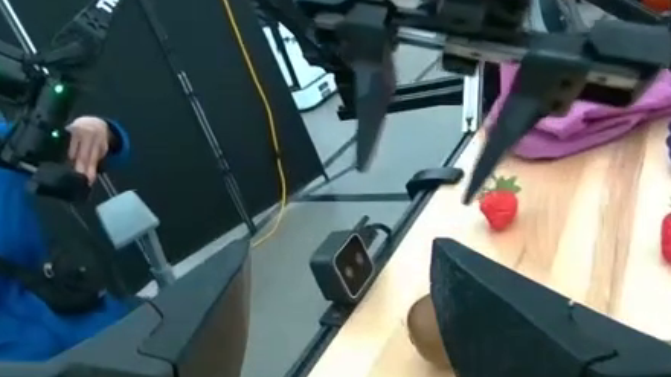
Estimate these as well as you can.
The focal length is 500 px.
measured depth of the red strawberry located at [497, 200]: 42.9 cm
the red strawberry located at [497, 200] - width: 3.2 cm
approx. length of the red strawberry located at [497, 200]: 5.0 cm
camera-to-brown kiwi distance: 31.4 cm
